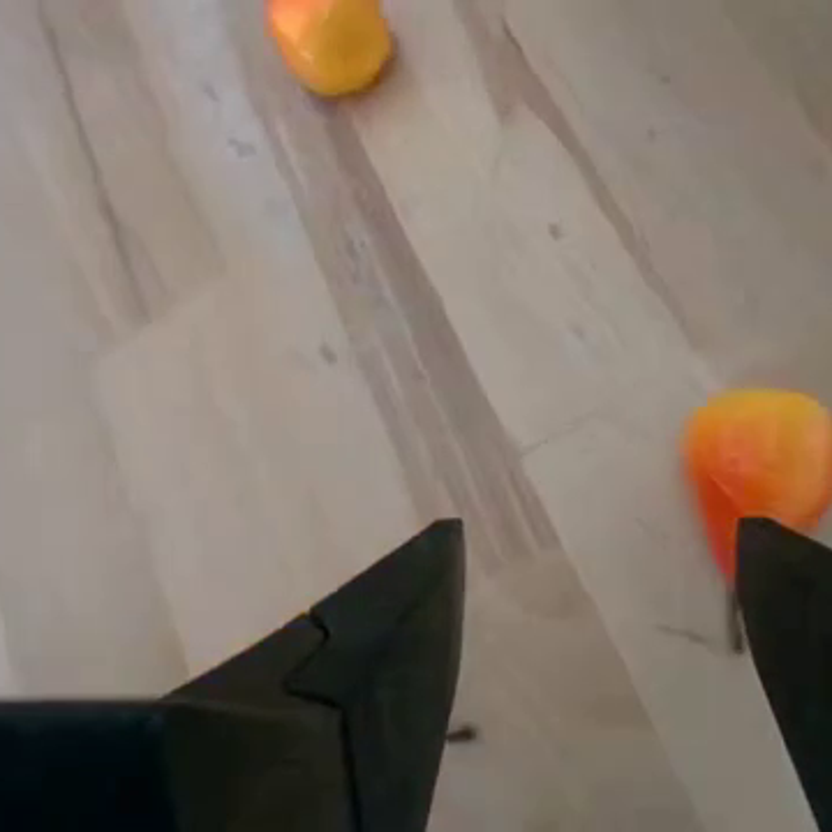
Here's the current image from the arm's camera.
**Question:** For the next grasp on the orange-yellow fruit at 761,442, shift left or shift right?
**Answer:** Hmm, right.

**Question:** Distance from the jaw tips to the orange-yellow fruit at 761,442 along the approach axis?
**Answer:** 2.7 cm forward.

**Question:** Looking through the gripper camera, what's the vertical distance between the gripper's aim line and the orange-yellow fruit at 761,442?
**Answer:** Move 0.6 cm up.

